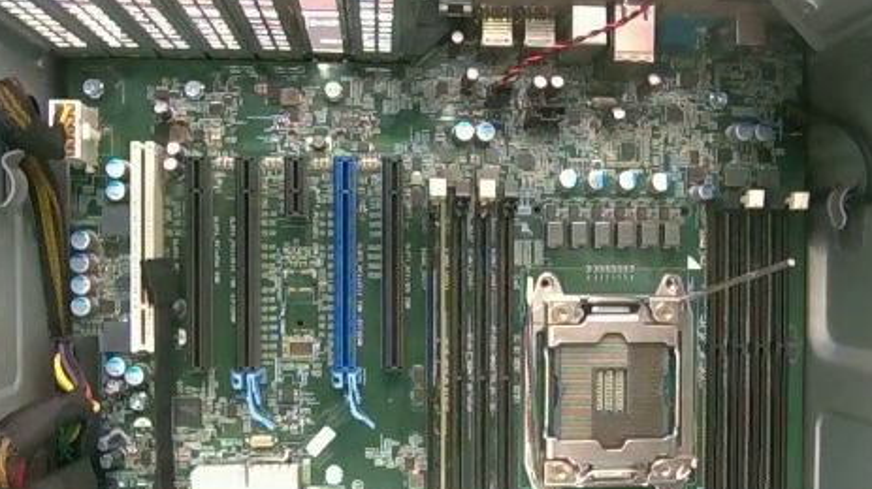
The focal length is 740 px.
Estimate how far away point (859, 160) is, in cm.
30.3
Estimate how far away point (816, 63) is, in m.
0.327
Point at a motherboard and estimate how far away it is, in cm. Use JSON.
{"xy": [454, 271], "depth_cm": 32.0}
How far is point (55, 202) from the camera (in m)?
0.293
